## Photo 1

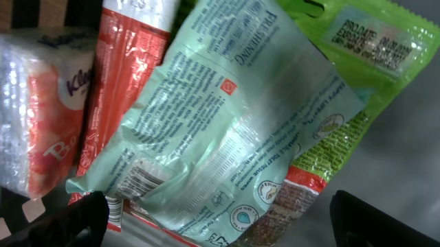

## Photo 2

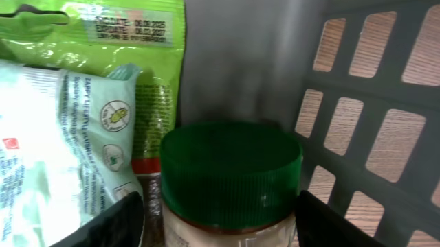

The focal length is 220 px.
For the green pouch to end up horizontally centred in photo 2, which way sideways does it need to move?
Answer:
right
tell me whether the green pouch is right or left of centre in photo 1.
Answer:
right
